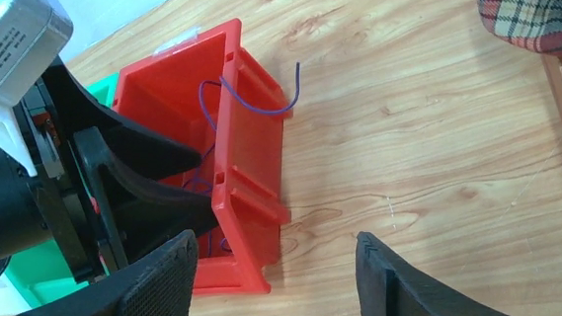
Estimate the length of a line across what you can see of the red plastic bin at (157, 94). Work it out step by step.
True size ≈ 17.4 cm
Edges: (175, 47), (270, 264)
Size in pixels = √((270 − 175)² + (264 − 47)²) = 237 px
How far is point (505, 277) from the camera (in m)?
0.222
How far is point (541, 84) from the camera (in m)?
0.249
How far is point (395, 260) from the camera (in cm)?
11.5
